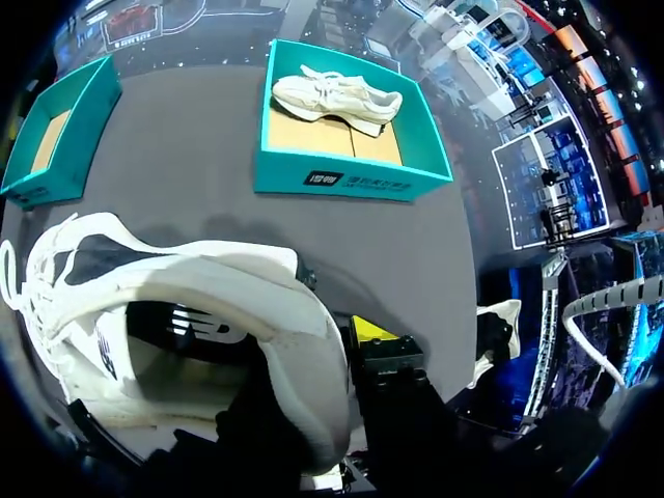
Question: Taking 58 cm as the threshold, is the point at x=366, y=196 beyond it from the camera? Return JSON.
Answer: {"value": false}

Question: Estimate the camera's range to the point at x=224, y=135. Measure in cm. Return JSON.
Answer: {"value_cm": 36}

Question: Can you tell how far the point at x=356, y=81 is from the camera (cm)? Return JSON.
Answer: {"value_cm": 38}

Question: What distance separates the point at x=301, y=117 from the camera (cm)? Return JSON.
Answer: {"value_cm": 41}

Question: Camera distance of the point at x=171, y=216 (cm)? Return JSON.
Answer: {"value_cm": 30}

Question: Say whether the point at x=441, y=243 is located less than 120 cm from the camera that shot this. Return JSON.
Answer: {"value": true}

